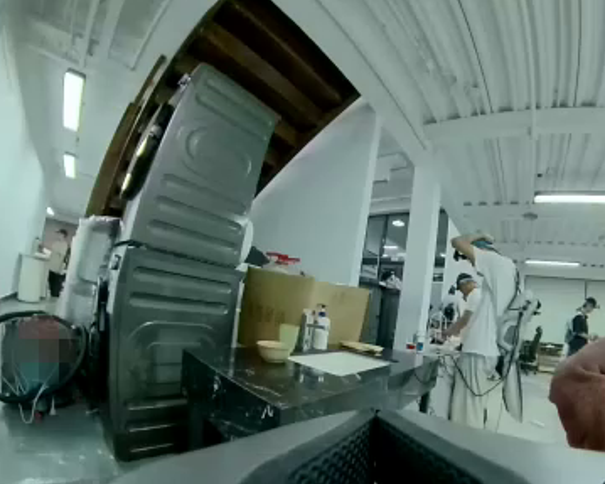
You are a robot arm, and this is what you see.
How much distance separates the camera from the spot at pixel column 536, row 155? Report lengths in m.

Close to 2.040 m.

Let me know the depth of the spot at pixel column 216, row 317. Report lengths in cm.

It's about 111.5 cm away.

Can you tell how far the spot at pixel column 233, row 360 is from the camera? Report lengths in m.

About 0.713 m.

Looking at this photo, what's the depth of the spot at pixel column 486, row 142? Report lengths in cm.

223.6 cm from the camera.

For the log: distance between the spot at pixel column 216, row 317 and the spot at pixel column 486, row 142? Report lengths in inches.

Estimated: 114.8 in.

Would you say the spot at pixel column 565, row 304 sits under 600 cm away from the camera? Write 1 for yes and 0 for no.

1

